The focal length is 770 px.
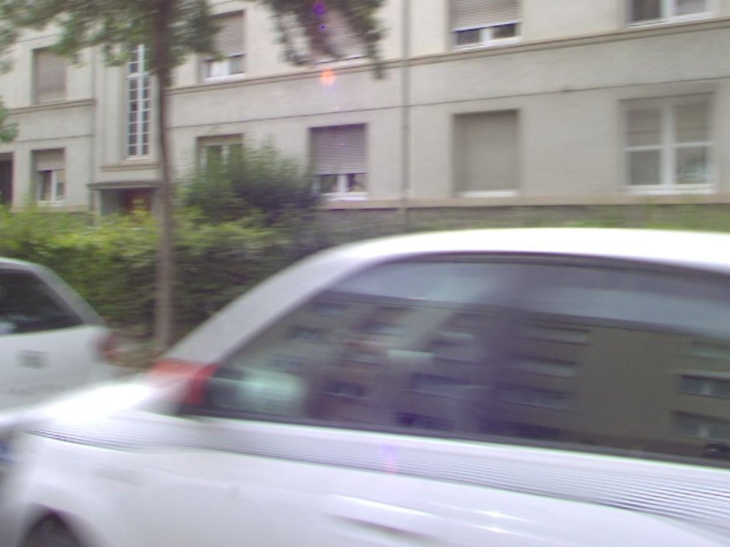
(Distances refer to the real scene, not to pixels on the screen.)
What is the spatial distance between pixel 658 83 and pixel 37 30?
1054cm

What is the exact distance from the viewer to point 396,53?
54.9 feet

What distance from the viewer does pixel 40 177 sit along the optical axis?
2349 cm

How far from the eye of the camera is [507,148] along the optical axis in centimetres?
1575

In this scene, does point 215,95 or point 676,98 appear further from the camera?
point 215,95

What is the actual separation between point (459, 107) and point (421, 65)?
1.29 m

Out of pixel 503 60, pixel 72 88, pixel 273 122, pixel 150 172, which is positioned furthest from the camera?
pixel 72 88

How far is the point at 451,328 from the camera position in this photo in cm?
322

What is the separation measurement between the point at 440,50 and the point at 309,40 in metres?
8.26

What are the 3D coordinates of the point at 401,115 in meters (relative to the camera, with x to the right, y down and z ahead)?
(0.81, -3.34, 16.76)

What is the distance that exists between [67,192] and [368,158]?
10170 mm

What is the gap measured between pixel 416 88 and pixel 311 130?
288cm

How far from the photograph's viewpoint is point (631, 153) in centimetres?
1449

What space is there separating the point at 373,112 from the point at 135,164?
765 centimetres

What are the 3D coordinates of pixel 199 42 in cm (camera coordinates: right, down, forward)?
(-238, -320, 1084)

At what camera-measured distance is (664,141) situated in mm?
14216

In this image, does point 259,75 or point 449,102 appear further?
point 259,75

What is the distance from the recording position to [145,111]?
845 inches

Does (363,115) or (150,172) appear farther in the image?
(150,172)

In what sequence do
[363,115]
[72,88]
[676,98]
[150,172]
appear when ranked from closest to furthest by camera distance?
[676,98] < [363,115] < [150,172] < [72,88]

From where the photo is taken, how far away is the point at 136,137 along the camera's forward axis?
903 inches

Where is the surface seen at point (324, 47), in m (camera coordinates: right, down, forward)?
(-0.51, -2.75, 9.58)

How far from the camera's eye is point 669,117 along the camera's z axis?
1415cm
